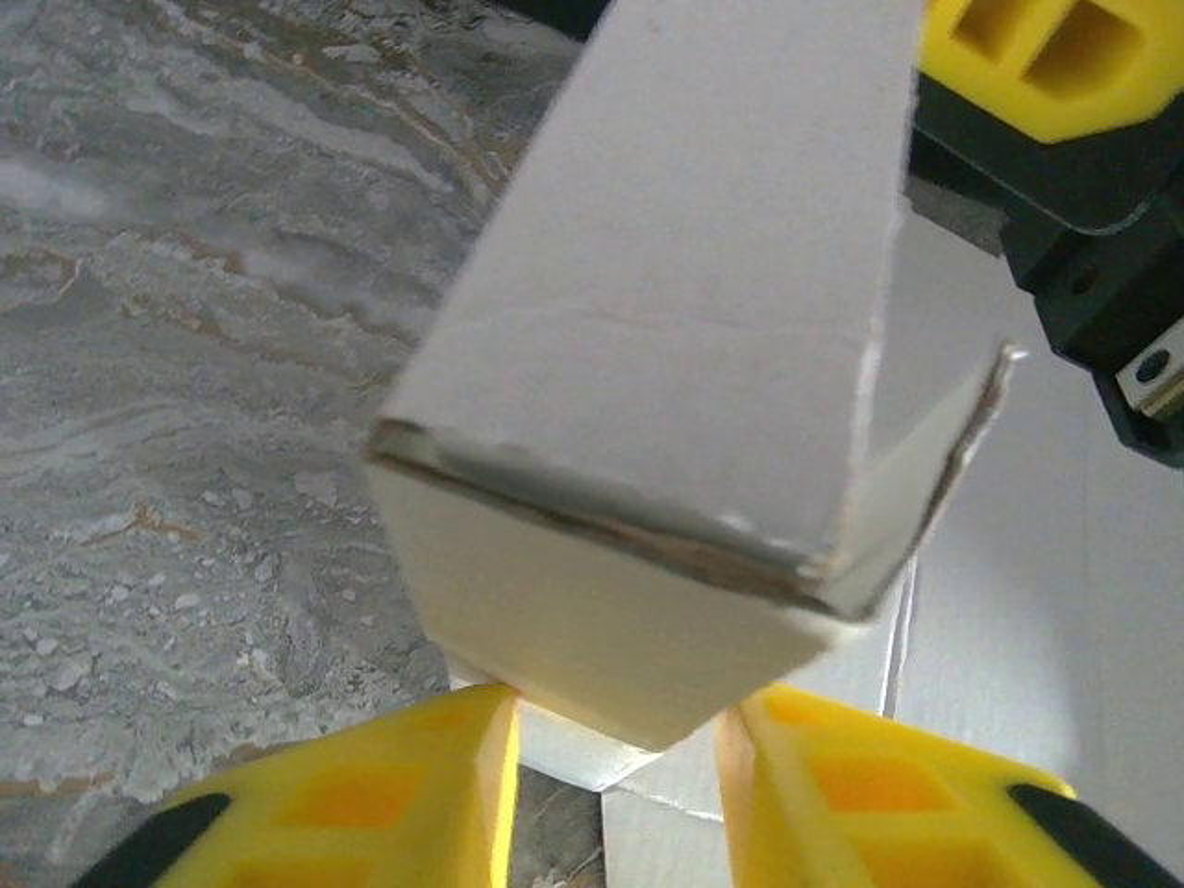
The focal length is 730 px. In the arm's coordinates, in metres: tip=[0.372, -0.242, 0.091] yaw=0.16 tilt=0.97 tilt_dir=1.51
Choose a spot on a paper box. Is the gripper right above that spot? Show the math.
Paper box: at (642, 507)
Where the gripper would land: (611, 718)
Error right in the picture ~ -0.014 m (measured parallel to the ground, though from here the point appears right of the landing spot)
Error up in the picture ~ 0.006 m
Picture right, in the arm's axes = (cos(yaw), sin(yaw)) = (cos(0.16), sin(0.16)) = (0.987, 0.159)
Picture up, in the arm's axes = (-sin(yaw), cos(yaw)) = (-0.159, 0.987)
Move = error right * picture right + error up * picture up = -0.014 * (0.987, 0.159) + 0.006 * (-0.159, 0.987) = (-0.015, 0.004) m
New position = tip + move = (0.372, -0.242) + (-0.015, 0.004) = (0.357, -0.238) m
Distance to move = sqrt((-0.015)**2 + 0.004**2) = 0.016 m
Lined up (within 0.02 m)? 0.016 < 0.02, so yes
